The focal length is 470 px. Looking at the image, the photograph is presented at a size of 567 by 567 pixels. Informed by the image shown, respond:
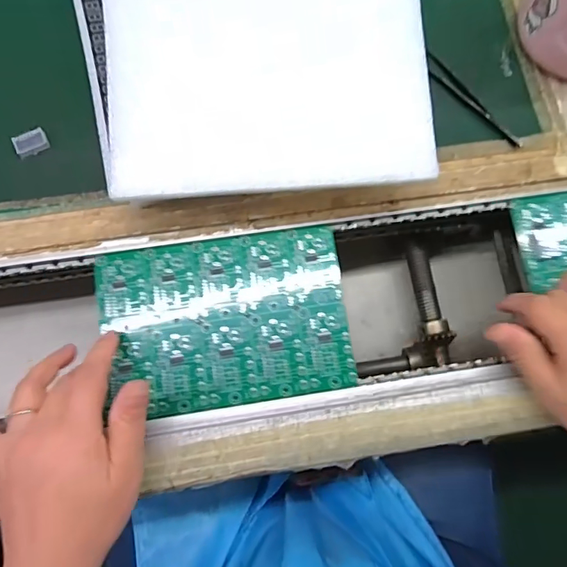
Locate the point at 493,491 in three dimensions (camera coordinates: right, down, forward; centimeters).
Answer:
(24.1, 23.9, 53.5)

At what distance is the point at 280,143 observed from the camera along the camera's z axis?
0.314m

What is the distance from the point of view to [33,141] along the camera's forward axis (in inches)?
14.42

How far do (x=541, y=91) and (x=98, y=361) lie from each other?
0.407 metres

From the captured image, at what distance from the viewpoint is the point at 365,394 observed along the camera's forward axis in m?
0.338

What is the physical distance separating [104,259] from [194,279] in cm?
7.1

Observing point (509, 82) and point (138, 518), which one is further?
point (138, 518)

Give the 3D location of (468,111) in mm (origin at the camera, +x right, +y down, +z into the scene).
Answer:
(153, -142, 378)

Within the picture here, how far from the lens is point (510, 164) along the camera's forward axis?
36.8 cm

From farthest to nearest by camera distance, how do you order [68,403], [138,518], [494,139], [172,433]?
[138,518] → [494,139] → [172,433] → [68,403]

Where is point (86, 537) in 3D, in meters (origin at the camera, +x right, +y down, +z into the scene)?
(-0.110, 0.142, 0.269)

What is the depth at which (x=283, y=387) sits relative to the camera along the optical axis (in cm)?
34.5

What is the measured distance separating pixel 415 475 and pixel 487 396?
0.232 meters

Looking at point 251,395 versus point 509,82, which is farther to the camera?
point 509,82

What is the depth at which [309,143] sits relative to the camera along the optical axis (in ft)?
1.032

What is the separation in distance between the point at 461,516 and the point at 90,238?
1.533 ft

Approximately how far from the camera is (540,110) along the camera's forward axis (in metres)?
0.381

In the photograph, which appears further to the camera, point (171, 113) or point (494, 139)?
point (494, 139)

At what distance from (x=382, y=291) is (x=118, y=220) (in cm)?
25.2

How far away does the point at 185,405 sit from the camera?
0.343 meters

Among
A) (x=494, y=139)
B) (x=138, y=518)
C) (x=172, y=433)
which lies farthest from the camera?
(x=138, y=518)

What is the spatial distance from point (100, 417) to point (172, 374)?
0.205ft

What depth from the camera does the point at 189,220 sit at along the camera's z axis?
14.15 inches
